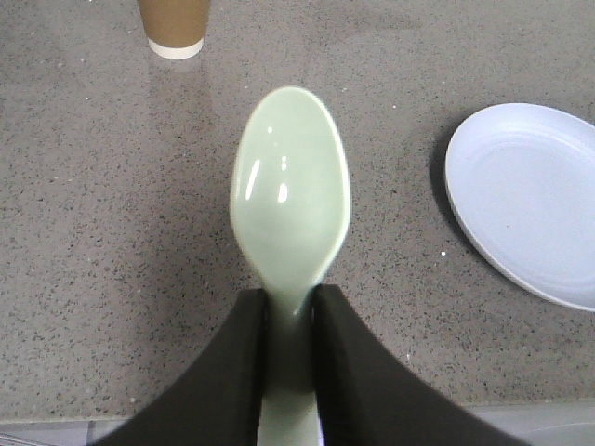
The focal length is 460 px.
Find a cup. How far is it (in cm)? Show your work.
Pixel: (174, 23)
Edge pixels: (145, 29), (205, 29)
Size in pixels = 205 - 145 = 60 px
Physical size ≈ 6.1 cm
Depth = focal length · physical size / size in pixels = 460 · 6.1 / 60 = 46.8 cm
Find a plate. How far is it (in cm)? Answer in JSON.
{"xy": [519, 167], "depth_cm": 47.1}
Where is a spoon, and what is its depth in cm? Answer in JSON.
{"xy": [290, 204], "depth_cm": 12.4}
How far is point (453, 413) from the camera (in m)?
0.07
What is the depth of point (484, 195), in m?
0.45
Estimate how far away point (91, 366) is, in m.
0.33
